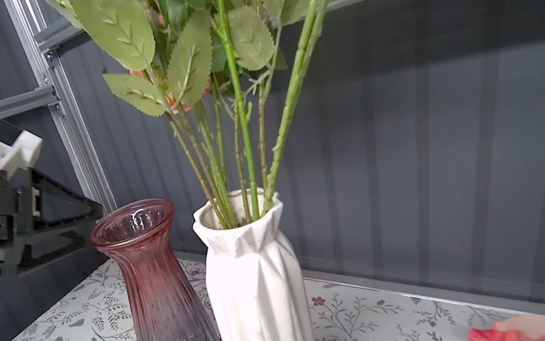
Quick one: the point at (x=413, y=99) nearer the lens than the point at (x=117, y=166)? (Y/N)
Y

Which sits in front relative to the camera, the point at (x=37, y=8) or the point at (x=443, y=87)?
The point at (x=443, y=87)

Which is farther from the spot the photo was taken from, the point at (x=501, y=155) or the point at (x=154, y=194)?
The point at (x=154, y=194)

The point at (x=501, y=155) to the point at (x=413, y=99), how far?
0.107 metres

Can you tell how far the point at (x=380, y=32) is from the camera?
0.426 metres

